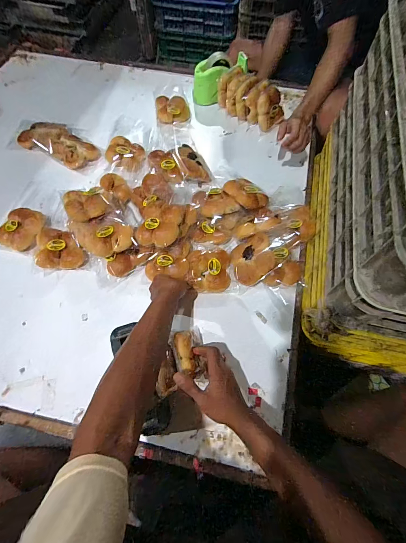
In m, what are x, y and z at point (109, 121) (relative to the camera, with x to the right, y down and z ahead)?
(-0.303, -0.487, 0.911)

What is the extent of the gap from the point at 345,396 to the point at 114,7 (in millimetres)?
2021

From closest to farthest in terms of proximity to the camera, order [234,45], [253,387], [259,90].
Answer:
[253,387] → [259,90] → [234,45]

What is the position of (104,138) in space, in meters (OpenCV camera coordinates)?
(-0.307, -0.413, 0.870)

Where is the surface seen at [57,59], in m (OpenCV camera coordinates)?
(-0.584, -0.852, 1.128)

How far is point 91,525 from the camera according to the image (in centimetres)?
23.2

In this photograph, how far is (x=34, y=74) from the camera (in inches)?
41.40

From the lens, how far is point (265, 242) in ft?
2.12

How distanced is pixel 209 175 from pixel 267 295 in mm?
379

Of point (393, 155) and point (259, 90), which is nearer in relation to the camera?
point (393, 155)

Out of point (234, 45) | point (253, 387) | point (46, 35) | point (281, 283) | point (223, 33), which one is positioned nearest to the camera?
point (253, 387)

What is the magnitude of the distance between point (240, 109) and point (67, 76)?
684mm

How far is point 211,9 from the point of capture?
4.397ft

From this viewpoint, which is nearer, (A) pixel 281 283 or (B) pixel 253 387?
(B) pixel 253 387

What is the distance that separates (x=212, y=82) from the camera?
36.10 inches

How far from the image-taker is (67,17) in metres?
1.48

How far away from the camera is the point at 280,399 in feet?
1.94

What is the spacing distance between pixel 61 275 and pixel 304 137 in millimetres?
730

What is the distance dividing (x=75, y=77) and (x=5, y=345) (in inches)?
38.79

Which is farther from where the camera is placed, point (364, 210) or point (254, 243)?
point (254, 243)

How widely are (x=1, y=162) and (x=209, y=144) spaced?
24.50 inches

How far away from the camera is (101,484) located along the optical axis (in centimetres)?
25.9

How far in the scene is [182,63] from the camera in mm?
1521
